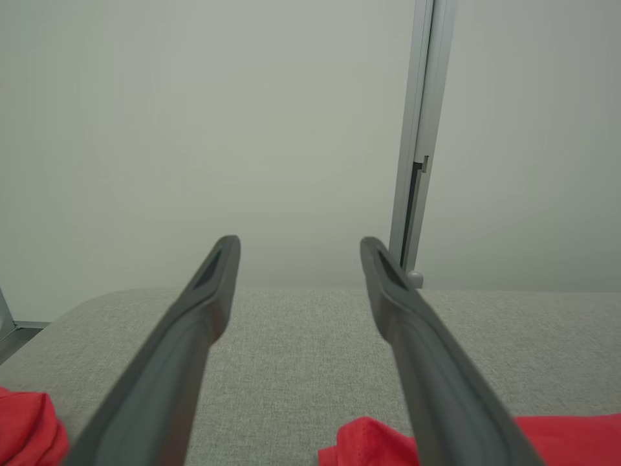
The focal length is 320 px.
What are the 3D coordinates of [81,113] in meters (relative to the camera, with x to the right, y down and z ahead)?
(-0.463, -0.241, 0.619)

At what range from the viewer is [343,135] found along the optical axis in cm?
61.8

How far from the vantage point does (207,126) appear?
62.1cm

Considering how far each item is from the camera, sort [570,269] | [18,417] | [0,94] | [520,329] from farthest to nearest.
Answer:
[570,269]
[0,94]
[520,329]
[18,417]

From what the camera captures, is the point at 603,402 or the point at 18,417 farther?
the point at 603,402

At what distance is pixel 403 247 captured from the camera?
2.379 feet

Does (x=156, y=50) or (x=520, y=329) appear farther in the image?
(x=156, y=50)

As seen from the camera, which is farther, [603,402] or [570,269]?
[570,269]

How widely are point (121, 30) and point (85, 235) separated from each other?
1.475 feet

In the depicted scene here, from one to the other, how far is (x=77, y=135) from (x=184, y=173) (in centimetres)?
23.1

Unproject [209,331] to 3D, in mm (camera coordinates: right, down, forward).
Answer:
(-25, 24, 78)

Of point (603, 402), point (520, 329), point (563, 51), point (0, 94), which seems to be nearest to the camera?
point (603, 402)

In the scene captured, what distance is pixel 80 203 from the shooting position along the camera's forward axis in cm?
69.7

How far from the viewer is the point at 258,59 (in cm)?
57.0

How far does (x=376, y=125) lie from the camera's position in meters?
0.608

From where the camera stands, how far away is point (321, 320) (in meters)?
0.375

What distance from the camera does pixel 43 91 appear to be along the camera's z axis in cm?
60.4

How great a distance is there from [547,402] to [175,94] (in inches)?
27.57

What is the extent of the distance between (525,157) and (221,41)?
2.046ft

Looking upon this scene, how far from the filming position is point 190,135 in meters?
0.629

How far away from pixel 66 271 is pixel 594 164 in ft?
3.951

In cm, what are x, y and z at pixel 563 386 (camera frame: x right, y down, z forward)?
(22.3, 13.5, 27.6)

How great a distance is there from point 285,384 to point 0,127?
806 mm
